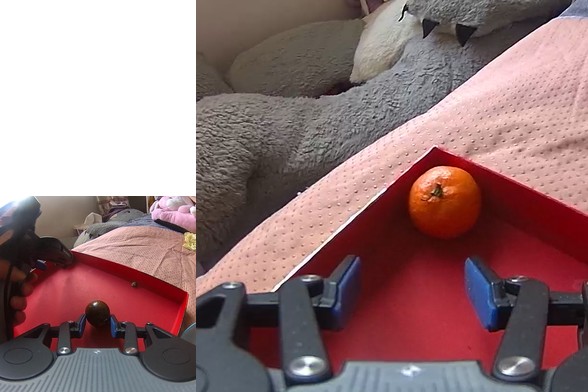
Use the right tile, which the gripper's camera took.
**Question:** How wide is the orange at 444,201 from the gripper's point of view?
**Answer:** That'd be about 4.1 centimetres.

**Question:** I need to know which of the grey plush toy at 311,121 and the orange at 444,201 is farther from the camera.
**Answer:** The grey plush toy is the more distant one.

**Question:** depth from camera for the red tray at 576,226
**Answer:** I'd estimate 17.4 centimetres.

